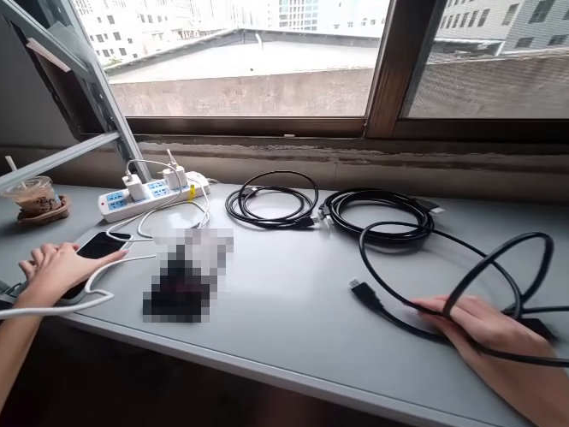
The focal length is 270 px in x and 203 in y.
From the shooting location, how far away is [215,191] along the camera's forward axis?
1.835ft

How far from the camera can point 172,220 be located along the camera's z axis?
18.76 inches

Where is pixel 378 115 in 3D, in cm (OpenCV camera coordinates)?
(16.7, -23.4, 49.0)

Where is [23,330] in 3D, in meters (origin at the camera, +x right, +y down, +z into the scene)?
(-0.258, 0.156, 0.251)

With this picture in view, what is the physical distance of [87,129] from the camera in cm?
62.7

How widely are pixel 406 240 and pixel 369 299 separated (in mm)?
138

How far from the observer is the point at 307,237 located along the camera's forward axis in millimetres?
462

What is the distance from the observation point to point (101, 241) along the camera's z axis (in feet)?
1.426

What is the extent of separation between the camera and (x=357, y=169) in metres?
0.574

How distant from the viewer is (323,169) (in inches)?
22.99

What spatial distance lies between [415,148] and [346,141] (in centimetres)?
12.1

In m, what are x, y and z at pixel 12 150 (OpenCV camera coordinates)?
(-0.865, -0.256, 0.679)

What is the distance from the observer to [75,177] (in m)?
0.625

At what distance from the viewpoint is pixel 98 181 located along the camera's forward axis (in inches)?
25.49
